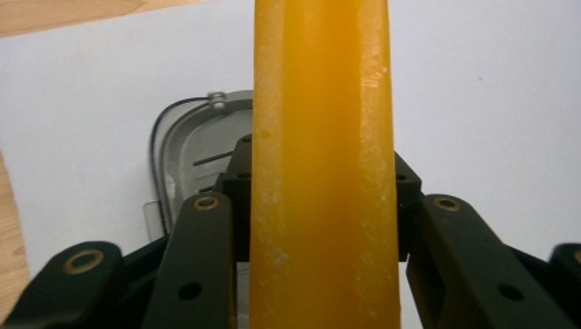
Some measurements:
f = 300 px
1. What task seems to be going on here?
Moving a yellow-orange bar with a gripper
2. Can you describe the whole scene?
A long, slightly translucent yellow-orange bar fills the middle of the view, with dark gripper parts on both sides of it. Behind it, a grey container with a rounded corner and a dark wire or cord along its edge rests on a white sheet. Some light wood shows at the left side and top left.
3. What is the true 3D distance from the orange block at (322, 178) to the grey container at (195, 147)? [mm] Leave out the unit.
121
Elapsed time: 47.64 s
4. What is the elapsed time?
47.64 s
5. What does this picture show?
A dark gripper holds a long yellow-orange bar close to the camera, with a grey container behind it on a white surface.
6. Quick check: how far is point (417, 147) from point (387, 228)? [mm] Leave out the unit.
180
